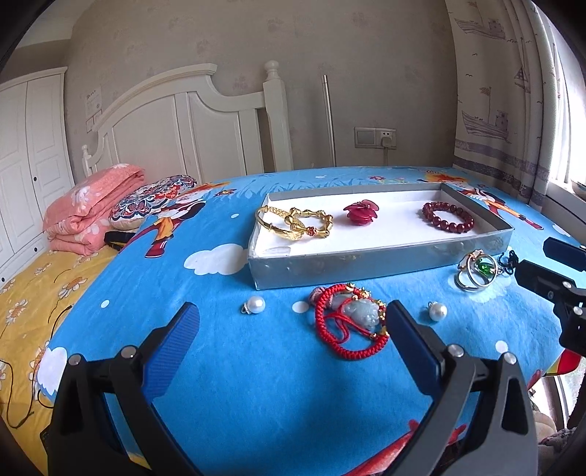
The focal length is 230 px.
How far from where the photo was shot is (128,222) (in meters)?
0.580

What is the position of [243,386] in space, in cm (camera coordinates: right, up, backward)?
(-2.9, -8.6, -11.2)

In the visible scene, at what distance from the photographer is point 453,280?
0.164 meters

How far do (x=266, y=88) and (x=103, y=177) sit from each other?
0.847 meters

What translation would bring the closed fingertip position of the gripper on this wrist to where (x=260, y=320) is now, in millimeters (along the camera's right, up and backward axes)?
(-23, -24, -29)

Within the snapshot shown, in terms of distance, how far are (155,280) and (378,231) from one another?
0.846ft

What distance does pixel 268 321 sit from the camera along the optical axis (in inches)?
6.20

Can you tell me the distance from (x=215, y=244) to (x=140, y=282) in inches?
4.10

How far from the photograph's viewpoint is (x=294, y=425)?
0.089 m

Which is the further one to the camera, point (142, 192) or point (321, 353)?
point (142, 192)

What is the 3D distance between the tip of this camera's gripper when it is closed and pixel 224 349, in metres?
0.061

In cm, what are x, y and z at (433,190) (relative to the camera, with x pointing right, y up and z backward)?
(23.1, 8.2, -31.2)

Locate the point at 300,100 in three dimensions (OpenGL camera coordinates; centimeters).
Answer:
(3.1, 56.4, -77.9)

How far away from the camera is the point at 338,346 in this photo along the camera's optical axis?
12.8cm

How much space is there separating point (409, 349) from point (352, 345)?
0.186 feet

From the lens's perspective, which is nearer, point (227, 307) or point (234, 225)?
point (227, 307)

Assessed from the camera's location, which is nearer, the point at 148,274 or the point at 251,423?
the point at 251,423

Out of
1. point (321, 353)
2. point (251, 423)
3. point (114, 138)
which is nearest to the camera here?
point (251, 423)

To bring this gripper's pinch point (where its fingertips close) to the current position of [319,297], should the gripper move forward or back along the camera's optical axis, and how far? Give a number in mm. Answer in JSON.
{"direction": "forward", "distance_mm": 21}

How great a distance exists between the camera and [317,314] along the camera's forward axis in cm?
14.5

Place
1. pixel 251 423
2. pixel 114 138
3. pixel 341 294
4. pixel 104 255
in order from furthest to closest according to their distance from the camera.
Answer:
pixel 114 138 → pixel 104 255 → pixel 341 294 → pixel 251 423

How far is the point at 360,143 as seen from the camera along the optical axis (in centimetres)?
82.1

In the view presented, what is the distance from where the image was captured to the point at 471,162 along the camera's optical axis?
20.08 inches

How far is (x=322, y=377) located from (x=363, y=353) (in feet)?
0.095

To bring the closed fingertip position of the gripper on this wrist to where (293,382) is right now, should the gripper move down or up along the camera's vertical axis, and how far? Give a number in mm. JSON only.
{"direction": "down", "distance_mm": 48}

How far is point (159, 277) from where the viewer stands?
0.217 meters

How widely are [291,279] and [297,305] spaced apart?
0.073 ft
